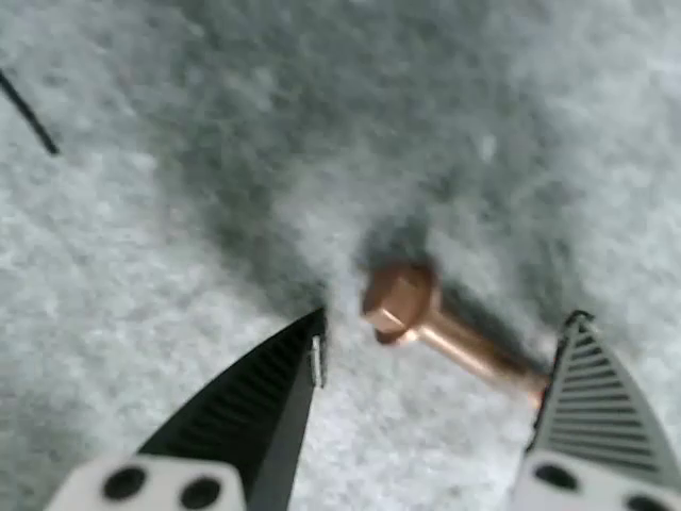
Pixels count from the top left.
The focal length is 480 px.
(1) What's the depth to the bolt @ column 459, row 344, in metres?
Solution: 0.118 metres
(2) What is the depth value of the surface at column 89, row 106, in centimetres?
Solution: 10.5 centimetres
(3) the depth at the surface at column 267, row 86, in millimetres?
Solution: 103 millimetres
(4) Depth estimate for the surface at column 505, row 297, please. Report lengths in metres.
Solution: 0.119 metres
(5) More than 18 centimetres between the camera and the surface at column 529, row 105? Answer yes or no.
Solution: no
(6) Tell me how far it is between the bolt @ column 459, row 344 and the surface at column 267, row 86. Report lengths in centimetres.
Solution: 7.4 centimetres
